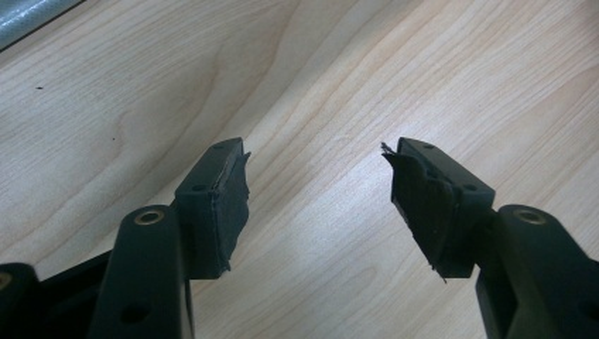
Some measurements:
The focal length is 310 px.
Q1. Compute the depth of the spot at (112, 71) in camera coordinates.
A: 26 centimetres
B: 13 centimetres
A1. B

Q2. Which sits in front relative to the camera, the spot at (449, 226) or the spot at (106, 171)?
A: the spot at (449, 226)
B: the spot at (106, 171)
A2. A

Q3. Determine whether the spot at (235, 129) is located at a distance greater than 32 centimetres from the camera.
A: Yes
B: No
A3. B

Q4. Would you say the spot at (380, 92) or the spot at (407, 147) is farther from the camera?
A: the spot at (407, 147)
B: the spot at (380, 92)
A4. B

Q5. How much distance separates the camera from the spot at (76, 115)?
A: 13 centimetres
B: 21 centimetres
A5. A

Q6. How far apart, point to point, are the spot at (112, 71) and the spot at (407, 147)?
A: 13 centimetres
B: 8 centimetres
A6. A

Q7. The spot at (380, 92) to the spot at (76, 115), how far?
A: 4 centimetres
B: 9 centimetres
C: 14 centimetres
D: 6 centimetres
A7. C

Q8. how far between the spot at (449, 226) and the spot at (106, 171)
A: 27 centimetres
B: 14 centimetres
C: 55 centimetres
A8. B

